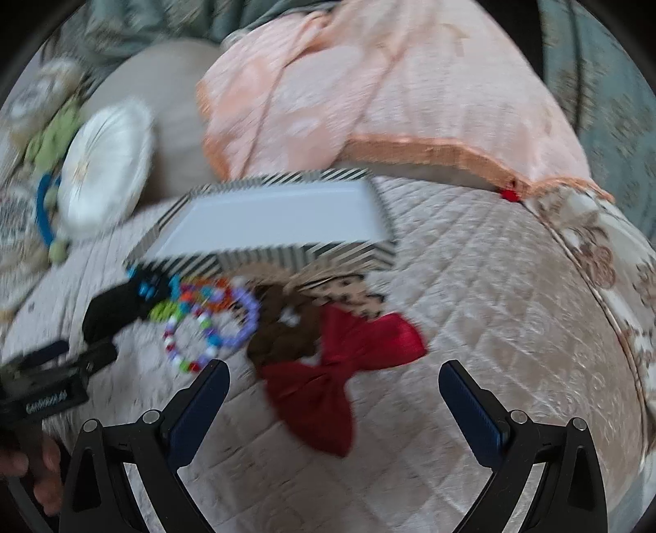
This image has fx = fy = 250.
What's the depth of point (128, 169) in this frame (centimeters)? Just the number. 37.5
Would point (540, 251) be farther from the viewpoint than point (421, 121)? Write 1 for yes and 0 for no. 0
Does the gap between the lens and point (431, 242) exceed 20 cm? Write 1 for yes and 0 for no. 1
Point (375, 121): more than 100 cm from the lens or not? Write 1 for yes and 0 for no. 0
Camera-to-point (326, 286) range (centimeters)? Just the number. 19.2
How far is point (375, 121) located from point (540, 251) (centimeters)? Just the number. 35.9
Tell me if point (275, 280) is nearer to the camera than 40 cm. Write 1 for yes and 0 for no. 1
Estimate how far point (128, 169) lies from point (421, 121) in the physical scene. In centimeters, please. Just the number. 61.7
